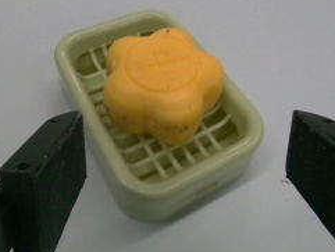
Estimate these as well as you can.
The orange flower-shaped soap at (163, 82) is roughly 61 millimetres across.
